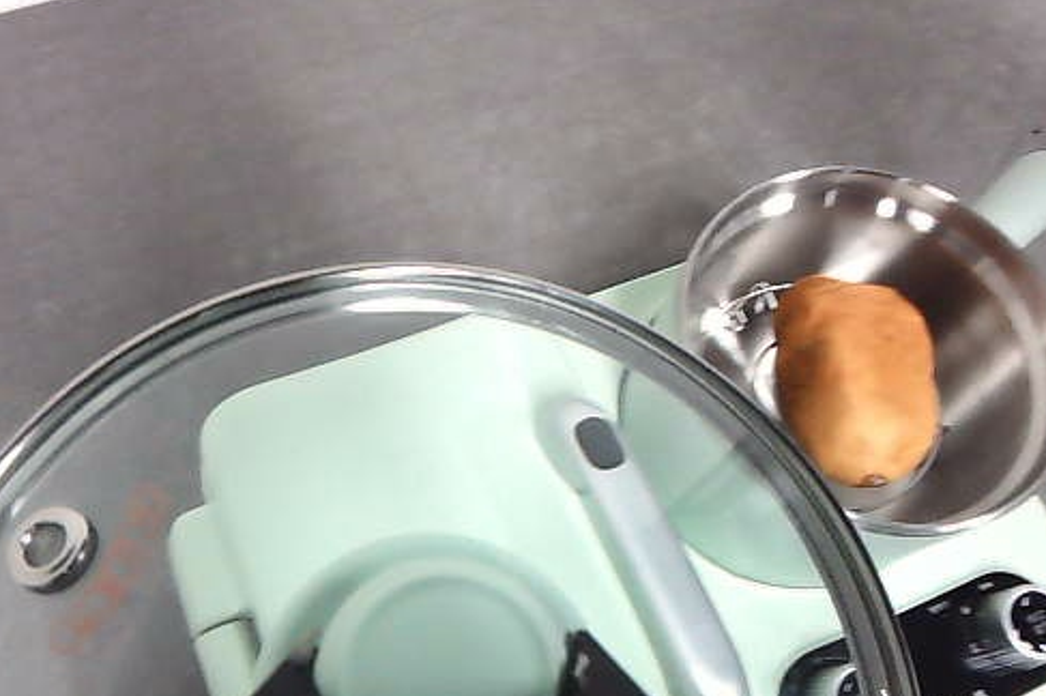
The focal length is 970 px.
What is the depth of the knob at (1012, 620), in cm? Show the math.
Actual size ≈ 3.3 cm
Edge pixels: (1006, 590), (1022, 668)
Size in the image = √((1022 - 1006)² + (668 - 590)²) = 80 px
Distance from the camera = focal length × actual size / size in the image = 970 × 3.3 / 80 = 40.0 cm
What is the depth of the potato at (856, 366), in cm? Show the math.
Actual size ≈ 8.2 cm
Edge pixels: (856, 284), (856, 484)
Size in the image = 484 - 284 = 200 px
Distance from the camera = focal length × actual size / size in the image = 970 × 8.2 / 200 = 39.8 cm
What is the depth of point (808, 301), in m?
0.397
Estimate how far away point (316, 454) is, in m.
0.206
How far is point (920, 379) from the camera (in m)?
0.376
